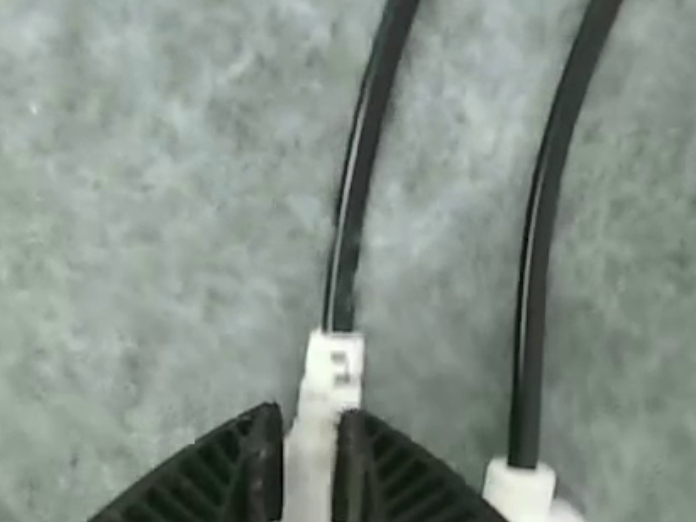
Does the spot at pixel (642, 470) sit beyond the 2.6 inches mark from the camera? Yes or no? yes
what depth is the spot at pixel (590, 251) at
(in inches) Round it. 6 inches
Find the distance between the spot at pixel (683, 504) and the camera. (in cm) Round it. 15 centimetres
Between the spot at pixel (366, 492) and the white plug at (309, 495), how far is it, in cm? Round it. 2 centimetres
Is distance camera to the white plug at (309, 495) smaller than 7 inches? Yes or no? yes
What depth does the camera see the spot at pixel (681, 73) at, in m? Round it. 0.14 metres
